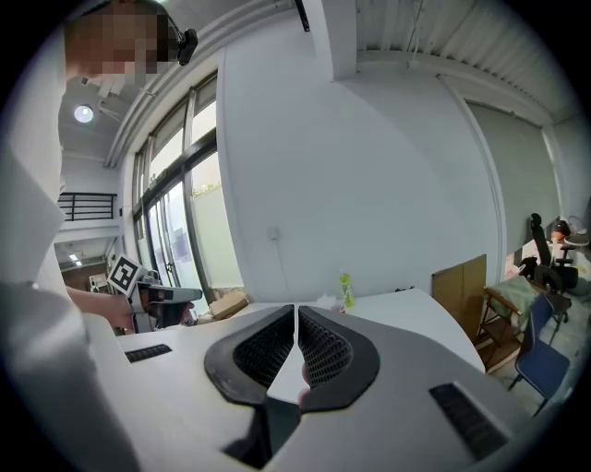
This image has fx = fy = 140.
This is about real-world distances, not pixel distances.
From pixel (200, 300), how far is pixel (331, 303)? Tell me briefly.
Answer:
It's about 74.6 inches.
I'd like the distance from the camera to pixel (367, 171). Tell me briefly.
Answer:
I'd estimate 31.7 inches.
Tell me which of pixel (331, 303) and pixel (316, 230) is more distant from the lens. Tell me briefly.
Answer:
Looks like pixel (316, 230).
Which object has the greater depth, pixel (396, 242) or pixel (200, 300)? Tell me briefly.
Answer:
It's pixel (200, 300).
Which is the more faraway one, pixel (206, 198) or pixel (394, 161)? Tell me briefly.
Answer:
It would be pixel (206, 198).
